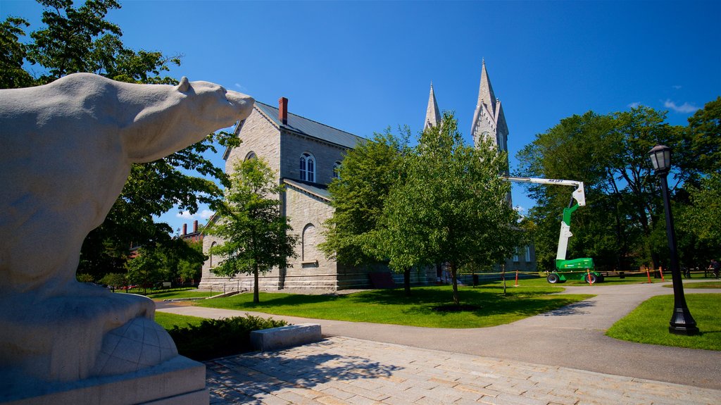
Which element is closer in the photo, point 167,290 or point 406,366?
point 406,366

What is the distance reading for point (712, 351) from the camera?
727 centimetres

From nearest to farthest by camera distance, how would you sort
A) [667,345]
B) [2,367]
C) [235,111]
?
[2,367] < [235,111] < [667,345]

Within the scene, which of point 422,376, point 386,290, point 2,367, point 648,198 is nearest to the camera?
point 2,367

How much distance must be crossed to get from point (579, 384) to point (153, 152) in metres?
6.30

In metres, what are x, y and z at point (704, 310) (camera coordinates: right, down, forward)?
(10.98, 3.46, 11.70)

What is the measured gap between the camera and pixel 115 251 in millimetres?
10328

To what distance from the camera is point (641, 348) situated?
25.0 feet

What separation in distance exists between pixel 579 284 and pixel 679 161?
23.7m

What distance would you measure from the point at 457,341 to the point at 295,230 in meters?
21.6

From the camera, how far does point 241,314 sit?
15828mm

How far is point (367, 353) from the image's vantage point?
7.43m

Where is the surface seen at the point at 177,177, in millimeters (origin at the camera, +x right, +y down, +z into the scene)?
(-4373, -607, 8773)

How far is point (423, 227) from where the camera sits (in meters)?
14.4

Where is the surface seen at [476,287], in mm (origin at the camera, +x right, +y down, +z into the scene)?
(8971, 6544, 28391)

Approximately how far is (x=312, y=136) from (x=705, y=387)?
31.4 m

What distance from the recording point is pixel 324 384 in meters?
5.40

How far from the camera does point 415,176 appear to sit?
1552 centimetres

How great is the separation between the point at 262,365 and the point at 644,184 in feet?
150

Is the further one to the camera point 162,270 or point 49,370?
point 162,270

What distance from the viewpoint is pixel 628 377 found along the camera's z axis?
18.6 ft

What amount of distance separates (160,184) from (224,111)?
567cm

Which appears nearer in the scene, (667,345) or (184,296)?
(667,345)
